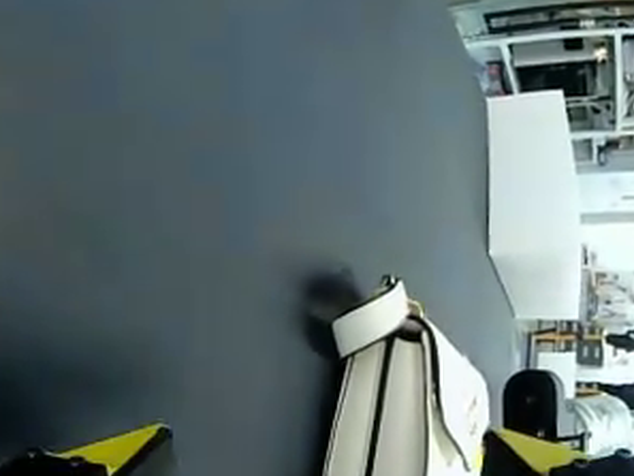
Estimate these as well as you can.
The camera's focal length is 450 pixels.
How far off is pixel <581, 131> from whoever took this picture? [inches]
138.4 inches

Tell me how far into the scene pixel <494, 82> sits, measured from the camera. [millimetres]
3358 millimetres

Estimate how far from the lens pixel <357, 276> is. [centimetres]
29.2 centimetres

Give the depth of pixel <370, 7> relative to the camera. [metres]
0.346 metres

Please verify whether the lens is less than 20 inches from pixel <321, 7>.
yes

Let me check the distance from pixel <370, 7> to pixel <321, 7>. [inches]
3.6 inches

